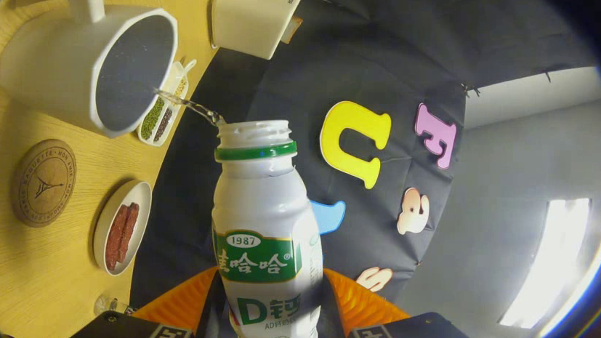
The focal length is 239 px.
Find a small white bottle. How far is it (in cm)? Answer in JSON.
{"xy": [263, 226], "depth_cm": 9.8}
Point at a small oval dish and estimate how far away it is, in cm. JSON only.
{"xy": [122, 226], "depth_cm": 34.8}
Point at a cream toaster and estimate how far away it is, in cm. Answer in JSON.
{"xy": [250, 15], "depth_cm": 36.7}
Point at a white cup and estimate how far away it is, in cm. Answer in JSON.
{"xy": [93, 70], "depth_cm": 5.3}
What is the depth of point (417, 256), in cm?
105.4
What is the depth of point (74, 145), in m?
0.186
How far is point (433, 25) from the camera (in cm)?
71.7
